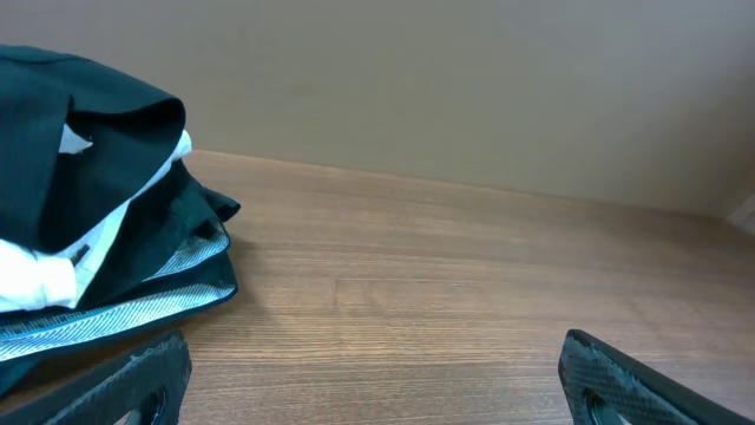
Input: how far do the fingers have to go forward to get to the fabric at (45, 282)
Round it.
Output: 9 centimeters
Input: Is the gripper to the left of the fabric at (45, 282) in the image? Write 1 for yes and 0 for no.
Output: 0
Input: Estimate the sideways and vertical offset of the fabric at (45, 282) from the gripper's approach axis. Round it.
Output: 17 centimeters left / 4 centimeters down
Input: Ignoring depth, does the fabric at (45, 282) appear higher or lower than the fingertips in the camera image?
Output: higher
